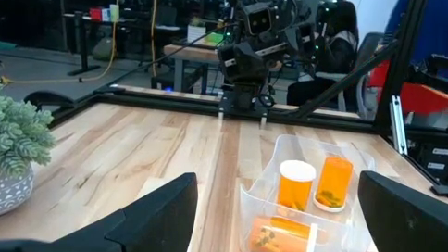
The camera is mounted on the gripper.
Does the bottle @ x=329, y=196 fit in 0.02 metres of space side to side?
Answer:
no
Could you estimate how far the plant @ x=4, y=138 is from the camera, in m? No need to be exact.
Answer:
That's 0.30 metres.
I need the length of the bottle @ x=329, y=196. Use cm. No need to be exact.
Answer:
Probably 8 centimetres.
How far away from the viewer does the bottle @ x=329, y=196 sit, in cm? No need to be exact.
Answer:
The camera is 43 centimetres from the bottle @ x=329, y=196.
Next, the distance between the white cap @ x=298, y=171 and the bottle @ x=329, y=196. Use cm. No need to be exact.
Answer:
8 centimetres
